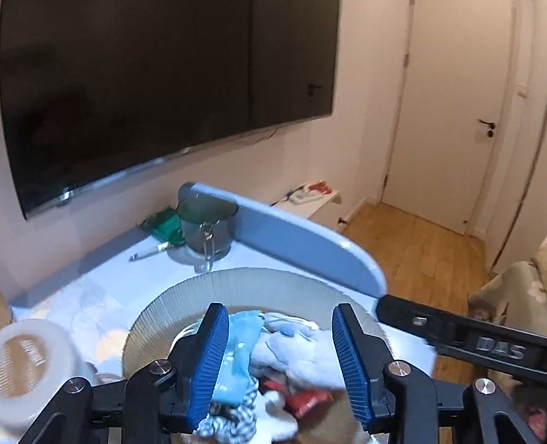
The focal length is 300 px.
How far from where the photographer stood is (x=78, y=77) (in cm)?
29.0

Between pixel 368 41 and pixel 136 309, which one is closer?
pixel 136 309

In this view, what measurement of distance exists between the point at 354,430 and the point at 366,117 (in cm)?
167.6

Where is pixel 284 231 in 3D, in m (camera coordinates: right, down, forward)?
(0.019, 0.016, 0.499)

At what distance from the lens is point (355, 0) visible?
1035 mm

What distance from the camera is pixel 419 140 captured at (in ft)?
7.078

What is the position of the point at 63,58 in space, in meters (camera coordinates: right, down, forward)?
(-0.262, -0.208, 0.260)

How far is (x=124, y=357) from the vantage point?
9.19 inches

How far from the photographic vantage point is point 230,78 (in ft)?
1.753

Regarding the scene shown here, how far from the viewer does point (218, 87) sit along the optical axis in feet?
1.698

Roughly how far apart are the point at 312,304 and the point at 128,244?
0.369m

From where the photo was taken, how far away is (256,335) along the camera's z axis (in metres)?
0.276

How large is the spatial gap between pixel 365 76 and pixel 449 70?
0.961 m

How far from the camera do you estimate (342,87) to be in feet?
4.027

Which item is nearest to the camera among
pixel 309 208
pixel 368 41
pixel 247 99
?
pixel 247 99

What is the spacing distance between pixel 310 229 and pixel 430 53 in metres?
2.155

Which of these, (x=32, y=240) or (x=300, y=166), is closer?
(x=32, y=240)

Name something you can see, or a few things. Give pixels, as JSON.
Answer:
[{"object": "ribbed glass plate", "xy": [232, 289]}]
